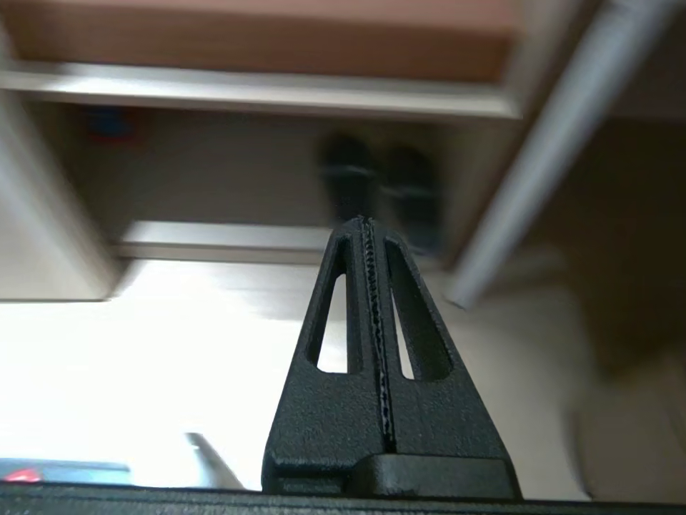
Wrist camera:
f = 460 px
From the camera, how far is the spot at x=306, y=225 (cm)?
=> approx. 92.7 cm
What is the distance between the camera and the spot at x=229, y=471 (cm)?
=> approx. 74.7 cm
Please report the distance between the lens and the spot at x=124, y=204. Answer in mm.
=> approx. 904 mm
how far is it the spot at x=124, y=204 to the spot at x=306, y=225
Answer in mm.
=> approx. 368 mm
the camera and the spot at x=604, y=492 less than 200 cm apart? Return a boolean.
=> true
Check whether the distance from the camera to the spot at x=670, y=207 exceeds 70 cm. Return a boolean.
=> true
